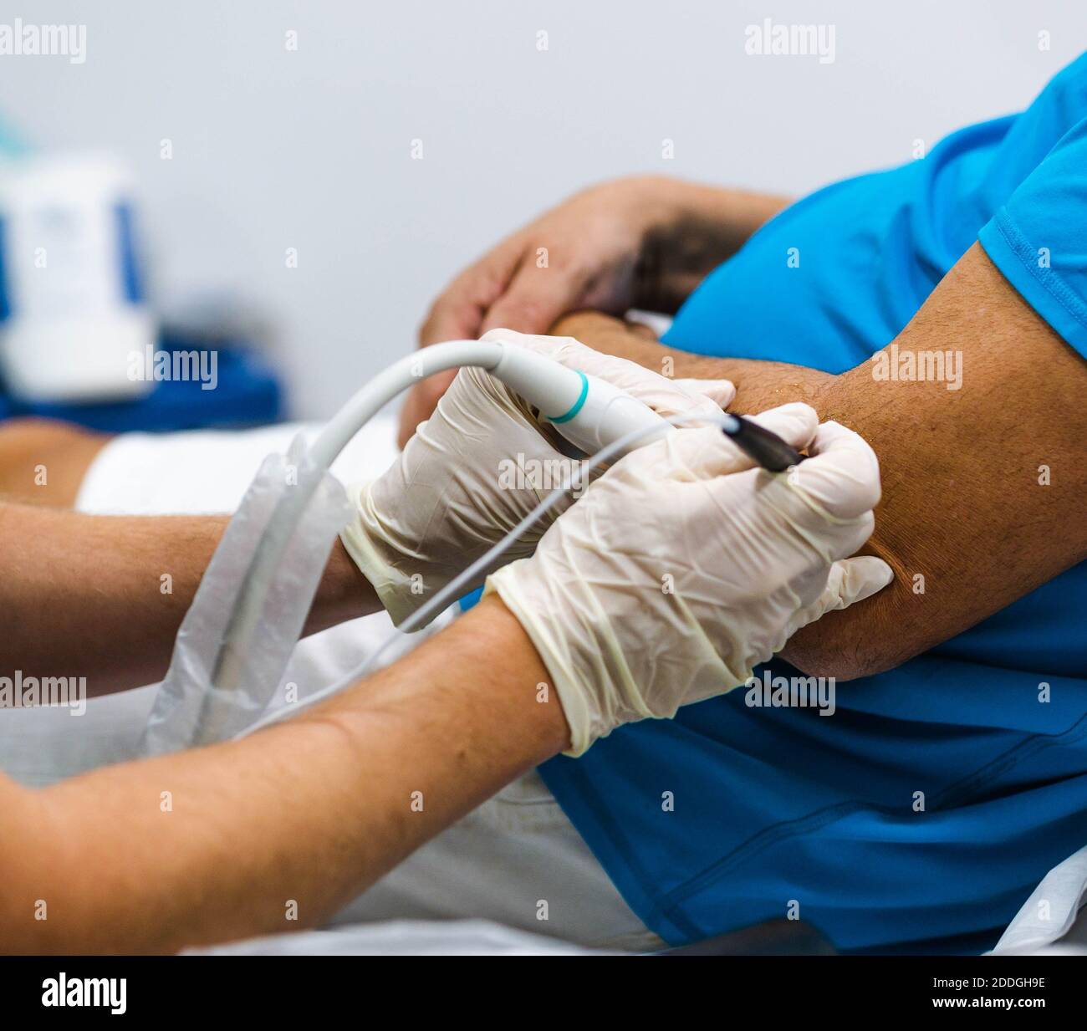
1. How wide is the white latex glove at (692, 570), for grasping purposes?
4 inches
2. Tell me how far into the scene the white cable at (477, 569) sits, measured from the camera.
26 inches
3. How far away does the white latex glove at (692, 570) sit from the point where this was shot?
25 inches
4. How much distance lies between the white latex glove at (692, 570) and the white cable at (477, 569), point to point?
4 inches
